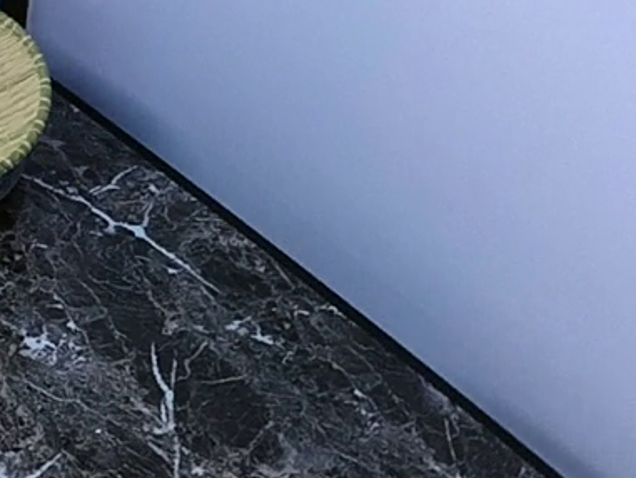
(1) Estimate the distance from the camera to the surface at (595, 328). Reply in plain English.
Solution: The distance from the camera to the surface at (595, 328) is 17.8 in.
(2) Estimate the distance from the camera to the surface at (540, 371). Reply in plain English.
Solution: The distance from the camera to the surface at (540, 371) is 19.6 in.
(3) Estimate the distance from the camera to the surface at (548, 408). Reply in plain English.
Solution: The distance from the camera to the surface at (548, 408) is 19.9 in.
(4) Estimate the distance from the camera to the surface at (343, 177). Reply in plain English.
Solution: The distance from the camera to the surface at (343, 177) is 20.7 in.
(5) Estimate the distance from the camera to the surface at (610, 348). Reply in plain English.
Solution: The distance from the camera to the surface at (610, 348) is 17.7 in.
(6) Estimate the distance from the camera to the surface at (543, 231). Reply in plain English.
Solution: The distance from the camera to the surface at (543, 231) is 17.6 in.
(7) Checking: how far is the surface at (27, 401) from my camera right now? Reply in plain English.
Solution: The distance from the camera to the surface at (27, 401) comes out to 14.3 in.
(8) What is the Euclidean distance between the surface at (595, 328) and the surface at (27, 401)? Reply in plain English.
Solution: The vector from the surface at (595, 328) to the surface at (27, 401) has a length of 18.1 in.
